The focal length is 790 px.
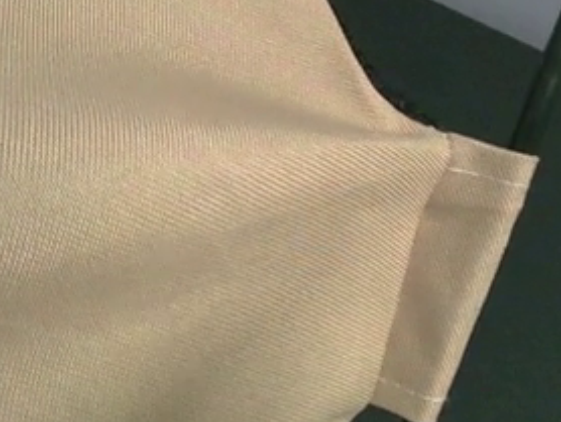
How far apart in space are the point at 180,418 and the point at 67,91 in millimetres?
71

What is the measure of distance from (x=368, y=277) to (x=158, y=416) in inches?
2.26

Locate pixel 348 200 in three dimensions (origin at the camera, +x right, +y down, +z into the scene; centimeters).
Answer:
(1.5, -0.2, 17.5)

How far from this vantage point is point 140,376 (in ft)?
0.523

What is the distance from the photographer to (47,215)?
141 millimetres

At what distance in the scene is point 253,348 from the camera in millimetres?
175

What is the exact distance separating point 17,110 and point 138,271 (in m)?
0.038

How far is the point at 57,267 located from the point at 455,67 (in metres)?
0.577

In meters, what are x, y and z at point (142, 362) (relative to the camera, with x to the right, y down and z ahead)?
(-0.028, 0.030, 0.159)

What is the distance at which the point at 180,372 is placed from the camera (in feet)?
0.542

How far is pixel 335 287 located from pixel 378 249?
14 millimetres

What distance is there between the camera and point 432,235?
18.9 cm

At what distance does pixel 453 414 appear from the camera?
18.30 inches

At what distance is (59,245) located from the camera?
5.62 inches

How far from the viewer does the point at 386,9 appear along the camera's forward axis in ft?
2.345

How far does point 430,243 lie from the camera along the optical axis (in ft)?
0.622

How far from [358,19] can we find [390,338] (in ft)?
1.780

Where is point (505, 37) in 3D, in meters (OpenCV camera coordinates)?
(0.203, -0.157, 0.710)

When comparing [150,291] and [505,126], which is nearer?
[150,291]
